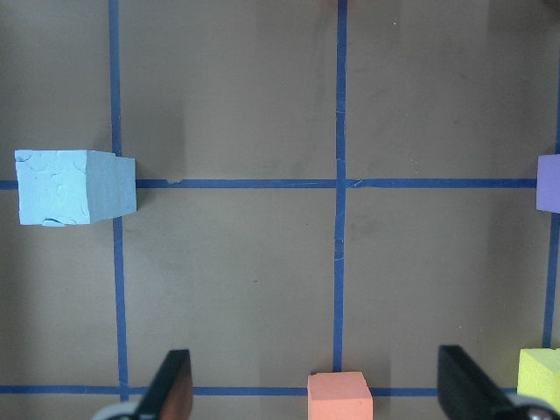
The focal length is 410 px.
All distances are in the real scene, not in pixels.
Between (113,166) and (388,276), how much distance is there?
0.310 metres

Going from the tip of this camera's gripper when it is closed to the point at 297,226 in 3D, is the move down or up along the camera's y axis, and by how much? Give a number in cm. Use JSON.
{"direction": "up", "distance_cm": 4.0}

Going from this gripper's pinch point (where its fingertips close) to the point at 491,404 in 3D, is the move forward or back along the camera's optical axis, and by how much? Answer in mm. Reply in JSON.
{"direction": "back", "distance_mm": 51}

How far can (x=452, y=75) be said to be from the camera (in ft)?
1.420

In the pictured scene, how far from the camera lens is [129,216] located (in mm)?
452

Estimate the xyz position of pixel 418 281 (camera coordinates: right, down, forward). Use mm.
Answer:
(153, 80, 455)

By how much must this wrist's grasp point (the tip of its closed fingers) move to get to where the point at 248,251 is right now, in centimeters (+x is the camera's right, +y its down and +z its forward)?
(-4.8, -1.1, 29.4)

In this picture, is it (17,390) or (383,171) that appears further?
(17,390)

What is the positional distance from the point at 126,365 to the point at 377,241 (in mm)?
320

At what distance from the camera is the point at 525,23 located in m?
0.427

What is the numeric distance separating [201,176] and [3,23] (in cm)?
26.8

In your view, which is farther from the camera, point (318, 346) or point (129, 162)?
point (318, 346)

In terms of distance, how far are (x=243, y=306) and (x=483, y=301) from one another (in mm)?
270

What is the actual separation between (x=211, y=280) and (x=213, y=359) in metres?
0.092

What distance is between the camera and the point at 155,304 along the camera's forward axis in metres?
0.461

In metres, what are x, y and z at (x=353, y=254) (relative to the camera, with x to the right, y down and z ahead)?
(0.080, 0.049, 0.453)

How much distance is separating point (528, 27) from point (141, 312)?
52.3 centimetres

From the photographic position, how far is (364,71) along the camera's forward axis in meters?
0.434

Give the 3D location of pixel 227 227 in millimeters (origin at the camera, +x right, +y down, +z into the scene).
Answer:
(-61, 20, 451)

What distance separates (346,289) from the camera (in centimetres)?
45.7

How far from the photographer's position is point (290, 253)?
453 mm

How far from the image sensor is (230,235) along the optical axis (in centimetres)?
45.2

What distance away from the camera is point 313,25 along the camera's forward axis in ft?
1.410

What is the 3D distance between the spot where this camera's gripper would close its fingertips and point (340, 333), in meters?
0.318
